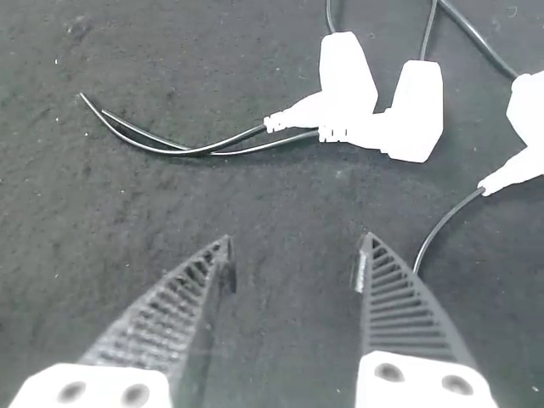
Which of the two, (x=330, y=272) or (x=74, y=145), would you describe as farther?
(x=74, y=145)

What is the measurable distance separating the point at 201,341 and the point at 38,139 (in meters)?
0.189

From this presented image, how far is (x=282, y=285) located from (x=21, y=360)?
12.7cm

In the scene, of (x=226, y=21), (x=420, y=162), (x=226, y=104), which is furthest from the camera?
(x=226, y=21)

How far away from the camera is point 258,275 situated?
0.619 ft

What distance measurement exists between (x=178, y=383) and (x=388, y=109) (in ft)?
0.551

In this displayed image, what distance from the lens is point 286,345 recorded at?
176 millimetres

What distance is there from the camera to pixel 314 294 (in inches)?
7.23

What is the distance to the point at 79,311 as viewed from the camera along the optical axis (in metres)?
0.188

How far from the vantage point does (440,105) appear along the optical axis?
19.0cm

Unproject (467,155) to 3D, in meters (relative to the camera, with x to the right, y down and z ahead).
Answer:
(0.107, -0.023, 0.207)

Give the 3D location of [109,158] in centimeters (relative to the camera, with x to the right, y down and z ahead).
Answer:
(-8.9, -2.2, 21.8)

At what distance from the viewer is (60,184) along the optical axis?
214mm

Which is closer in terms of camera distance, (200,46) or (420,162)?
(420,162)

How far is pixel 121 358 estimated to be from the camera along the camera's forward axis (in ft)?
0.267

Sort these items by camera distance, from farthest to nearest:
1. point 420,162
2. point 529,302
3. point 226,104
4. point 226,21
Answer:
point 226,21, point 226,104, point 420,162, point 529,302

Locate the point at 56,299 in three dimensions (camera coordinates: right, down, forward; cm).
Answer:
(-10.3, 5.0, 19.0)

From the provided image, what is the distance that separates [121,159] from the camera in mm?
218

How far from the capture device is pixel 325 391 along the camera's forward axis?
0.168 meters

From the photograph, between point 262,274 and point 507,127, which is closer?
point 262,274

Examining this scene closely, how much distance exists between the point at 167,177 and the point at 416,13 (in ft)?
0.610

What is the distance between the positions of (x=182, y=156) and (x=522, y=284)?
0.181 meters

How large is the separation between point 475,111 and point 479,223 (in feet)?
0.216
